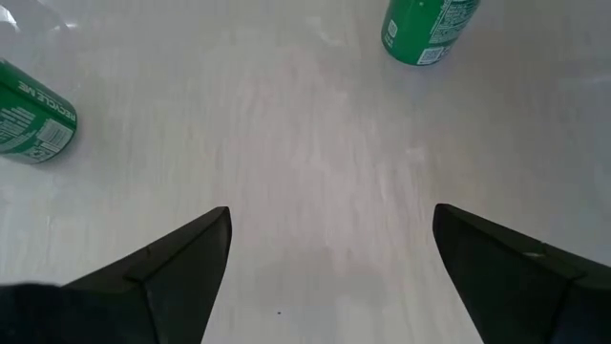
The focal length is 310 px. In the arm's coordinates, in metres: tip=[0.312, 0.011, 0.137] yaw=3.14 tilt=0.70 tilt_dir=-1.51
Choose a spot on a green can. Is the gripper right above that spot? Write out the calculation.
Green can: pixel (425, 23)
Going straight down, the gripper lands at: (327, 255)
Error right in the picture ≈ 0.078 m
Error up in the picture ≈ 0.164 m
Picture right, in the arm's axes = (cos(yaw), sin(yaw)) = (cos(3.14), sin(3.14)) = (-1.000, 0.002)
Picture up, in the arm's axes = (-sin(yaw), cos(yaw)) = (-0.002, -1.000)
Move = error right × picture right + error up × picture up = 0.078 × (-1.000, 0.002) + 0.164 × (-0.002, -1.000) = (-0.078, -0.164) m
Goal = tip + move = (0.312, 0.011) + (-0.078, -0.164) = (0.234, -0.153) m
Length of the move = √((-0.078)² + (-0.164)²) = 0.182 m
Lined up (within 0.02 m)? 0.182 ≥ 0.02, so no
